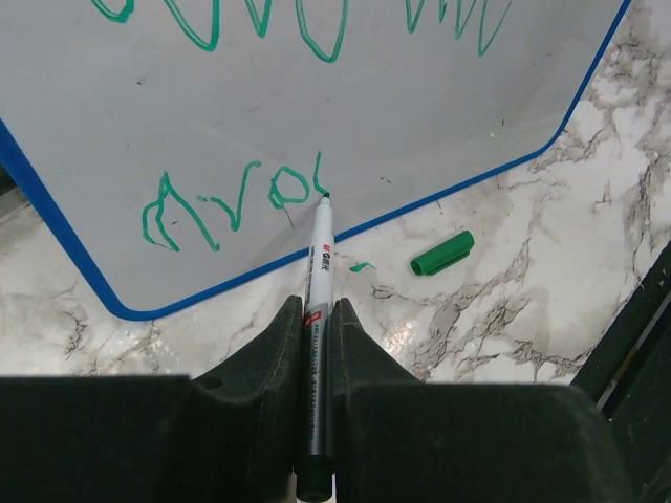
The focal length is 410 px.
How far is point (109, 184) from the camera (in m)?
0.137
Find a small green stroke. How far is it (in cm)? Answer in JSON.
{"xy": [166, 189], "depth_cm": 15.0}
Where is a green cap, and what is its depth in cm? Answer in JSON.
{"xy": [455, 248], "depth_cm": 24.4}
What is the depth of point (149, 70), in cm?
12.0
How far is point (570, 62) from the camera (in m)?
0.234
